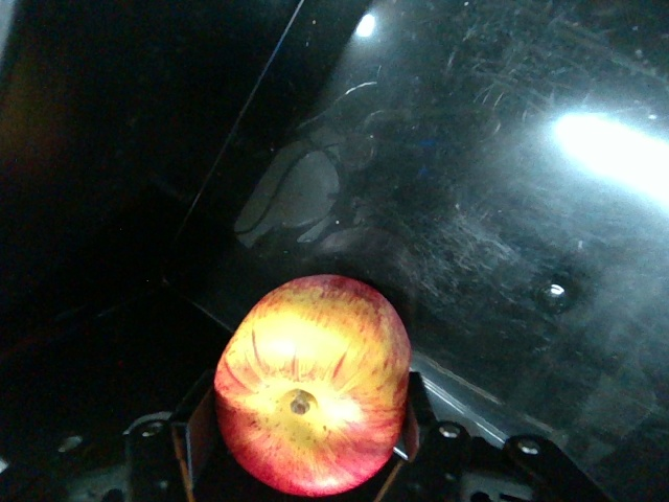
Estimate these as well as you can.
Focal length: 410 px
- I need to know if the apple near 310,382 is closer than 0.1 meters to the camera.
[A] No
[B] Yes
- A
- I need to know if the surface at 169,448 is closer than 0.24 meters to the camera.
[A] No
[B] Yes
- B
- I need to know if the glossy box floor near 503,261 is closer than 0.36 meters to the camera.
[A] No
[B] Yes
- B
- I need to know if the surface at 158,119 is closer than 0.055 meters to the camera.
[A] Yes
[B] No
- B
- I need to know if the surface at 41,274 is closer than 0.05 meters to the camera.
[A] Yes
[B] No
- B
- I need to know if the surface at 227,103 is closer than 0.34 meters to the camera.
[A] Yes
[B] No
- A
